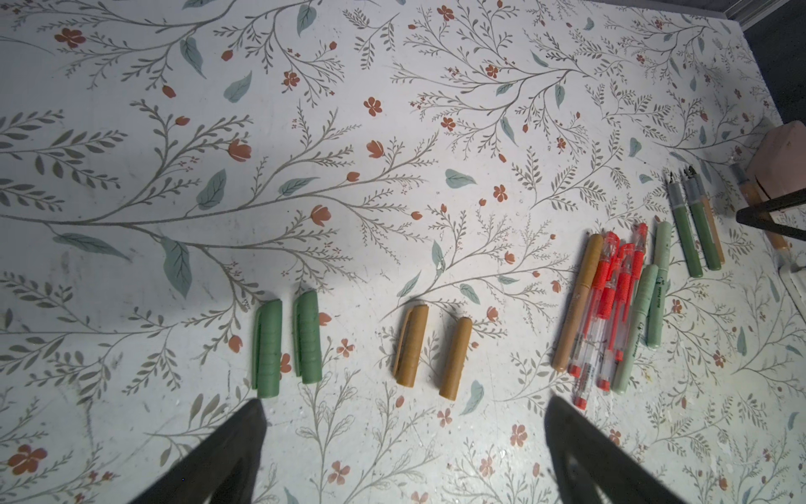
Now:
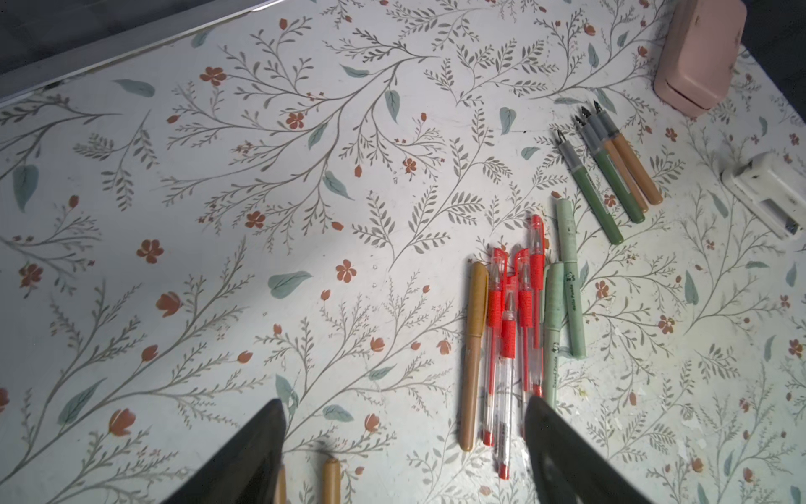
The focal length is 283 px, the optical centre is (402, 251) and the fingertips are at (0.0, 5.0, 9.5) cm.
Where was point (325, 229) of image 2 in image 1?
[493, 156]
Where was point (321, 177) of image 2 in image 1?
[499, 118]
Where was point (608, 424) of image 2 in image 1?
[661, 412]
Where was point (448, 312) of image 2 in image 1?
[564, 262]
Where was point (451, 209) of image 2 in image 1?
[582, 189]
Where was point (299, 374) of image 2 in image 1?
[450, 249]
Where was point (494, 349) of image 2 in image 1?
[592, 307]
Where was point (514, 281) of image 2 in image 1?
[619, 263]
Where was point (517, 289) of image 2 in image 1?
[619, 270]
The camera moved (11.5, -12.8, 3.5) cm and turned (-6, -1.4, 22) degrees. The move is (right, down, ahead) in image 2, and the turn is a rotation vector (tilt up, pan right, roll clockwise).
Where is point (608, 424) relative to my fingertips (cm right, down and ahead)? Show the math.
In image 1: (661, 412)
Lens distortion: small
Corrected for the turn = (661, 412) rotated by (6, 1.4, -22) degrees = (701, 273)
Disparity in y = 273 - 424 = -151 px
Pixels from centre = 273 - 251 = 22 px
Depth = (focal length * move down - pixels from centre * move ahead) / disparity = (283 * (-12.8) - 22 * 3.5) / (-151) = (-3622.4 - 77) / (-151) = -3699.4 / (-151) = 24.5 cm
Right of the camera ~ 17.8 cm
Down from the camera ~ 14.0 cm
From the fingertips = (right, down, depth) - fingertips = (17.8, 14.0, 24.5) - (0.0, 5.0, 9.5) = (17.8, 9.0, 15.0) cm
If I closed now, would that point be between the fingertips? no
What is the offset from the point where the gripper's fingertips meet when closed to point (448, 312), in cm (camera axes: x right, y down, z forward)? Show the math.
In image 1: (564, 262)
Lens distortion: small
Corrected for the turn = (564, 262) rotated by (6, 1.4, -22) degrees = (562, 168)
Disparity in y = 168 - 312 = -144 px
Pixels from centre = 168 - 251 = -83 px
Depth = (focal length * move down - pixels from centre * move ahead) / disparity = (283 * (-12.8) - (-83) * 3.5) / (-144) = (-3622.4 - (-290.5)) / (-144) = -3331.9 / (-144) = 23.1 cm
Right of the camera ~ 3.7 cm
Down from the camera ~ 4.6 cm
From the fingertips = (right, down, depth) - fingertips = (3.7, 4.6, 23.1) - (0.0, 5.0, 9.5) = (3.7, -0.4, 13.6) cm
If I closed now, would that point be between the fingertips? no
